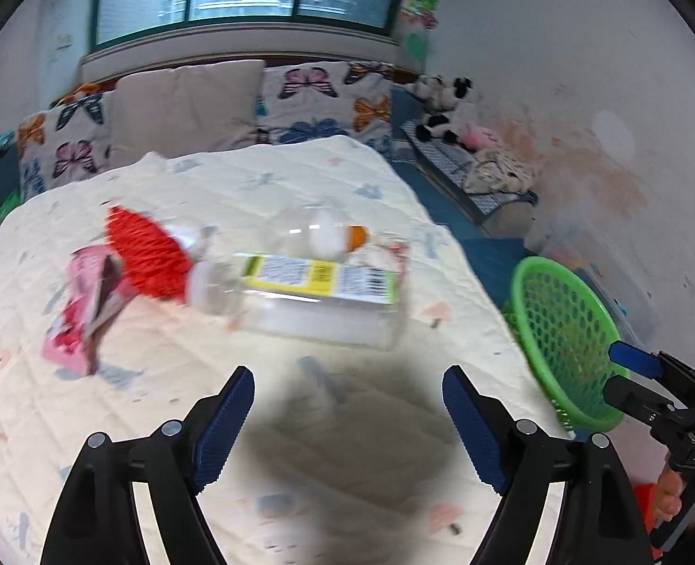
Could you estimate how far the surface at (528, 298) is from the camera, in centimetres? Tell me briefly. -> Depth: 40.9 cm.
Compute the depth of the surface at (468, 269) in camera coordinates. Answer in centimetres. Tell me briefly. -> The camera is 32.0 cm from the surface at (468, 269).
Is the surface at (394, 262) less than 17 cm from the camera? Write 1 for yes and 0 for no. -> 0
